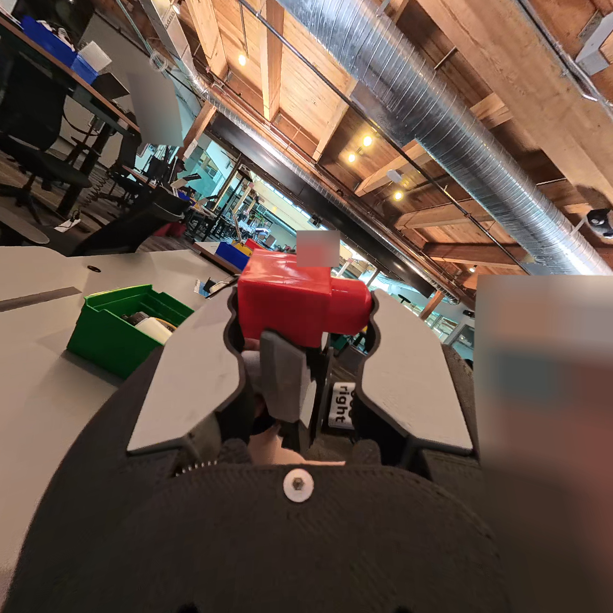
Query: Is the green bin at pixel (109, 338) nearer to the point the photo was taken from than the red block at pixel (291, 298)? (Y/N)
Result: N
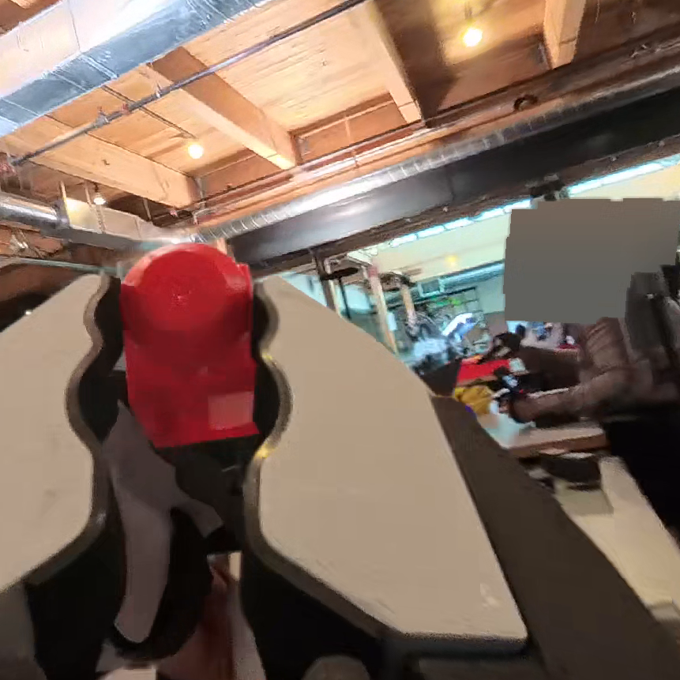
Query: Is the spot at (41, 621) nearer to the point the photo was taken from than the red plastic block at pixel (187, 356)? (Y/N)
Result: Y
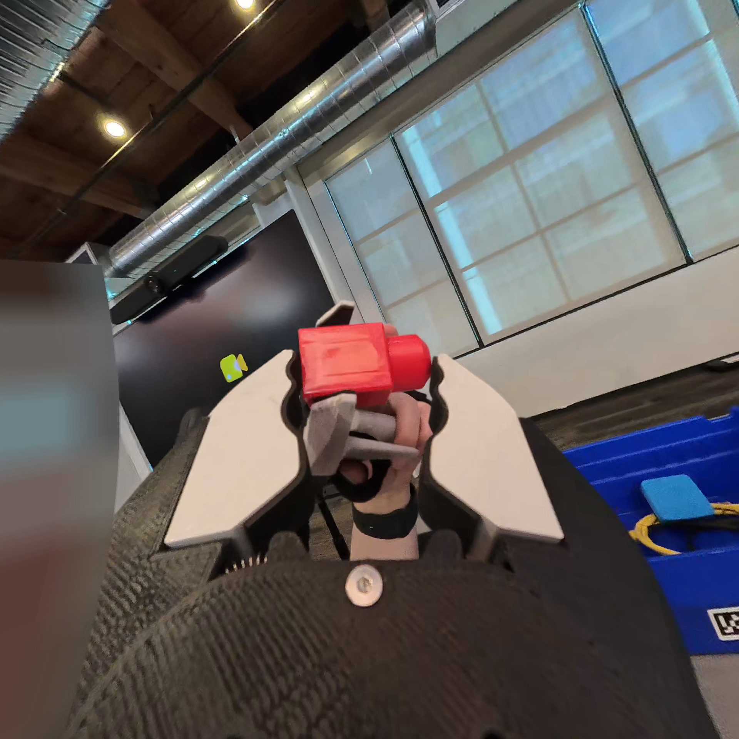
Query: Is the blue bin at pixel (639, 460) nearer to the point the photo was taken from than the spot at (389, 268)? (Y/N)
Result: Y
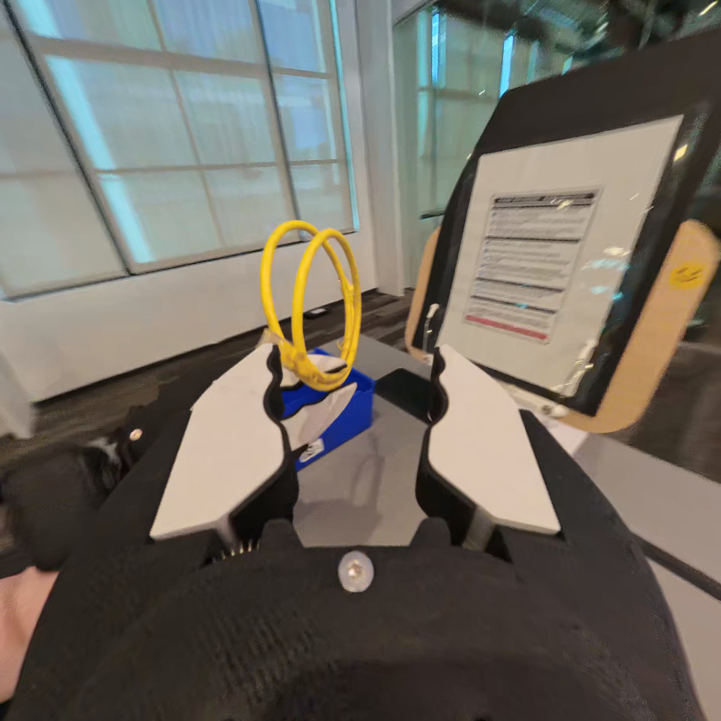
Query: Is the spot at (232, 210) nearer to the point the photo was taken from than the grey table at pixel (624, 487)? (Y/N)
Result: N
